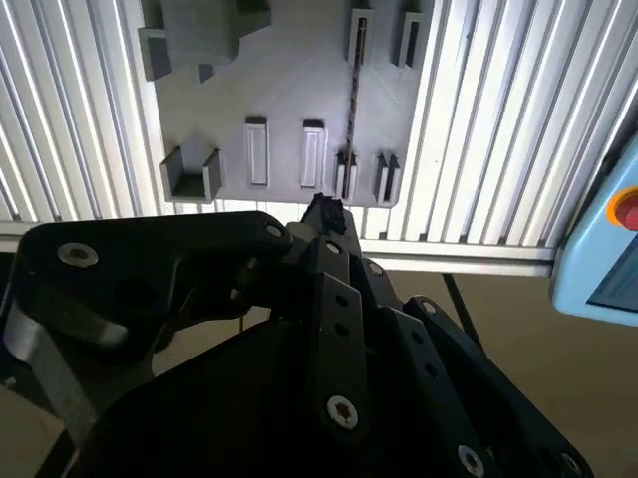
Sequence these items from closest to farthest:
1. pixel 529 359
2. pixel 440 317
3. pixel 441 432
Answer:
pixel 441 432 < pixel 440 317 < pixel 529 359

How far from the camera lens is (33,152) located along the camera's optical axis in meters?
0.346

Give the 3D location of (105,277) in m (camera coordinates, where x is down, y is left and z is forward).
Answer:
(0.007, 0.038, 0.070)

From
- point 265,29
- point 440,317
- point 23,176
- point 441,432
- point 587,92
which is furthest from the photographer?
point 23,176

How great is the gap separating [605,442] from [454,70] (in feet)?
7.203

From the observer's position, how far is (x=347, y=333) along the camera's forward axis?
0.083m

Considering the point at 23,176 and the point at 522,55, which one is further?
the point at 23,176

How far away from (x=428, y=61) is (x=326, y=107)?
0.280ft

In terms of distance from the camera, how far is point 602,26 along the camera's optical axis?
288mm

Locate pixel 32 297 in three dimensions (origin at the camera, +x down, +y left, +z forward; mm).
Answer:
(10, 46, 63)

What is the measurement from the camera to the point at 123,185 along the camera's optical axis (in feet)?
1.183

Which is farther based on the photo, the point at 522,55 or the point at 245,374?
the point at 522,55

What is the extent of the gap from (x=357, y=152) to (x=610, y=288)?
0.918 feet

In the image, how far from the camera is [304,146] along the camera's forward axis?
324 mm

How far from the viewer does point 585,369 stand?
1528mm

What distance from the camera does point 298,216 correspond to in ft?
1.237

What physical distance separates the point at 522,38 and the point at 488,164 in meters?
0.101

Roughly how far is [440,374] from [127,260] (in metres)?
0.067

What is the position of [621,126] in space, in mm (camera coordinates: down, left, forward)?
(-93, -254, 326)

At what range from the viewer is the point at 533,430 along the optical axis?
83 mm

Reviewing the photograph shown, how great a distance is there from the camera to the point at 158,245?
83mm

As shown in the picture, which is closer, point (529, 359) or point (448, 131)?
point (448, 131)

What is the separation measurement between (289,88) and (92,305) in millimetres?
275
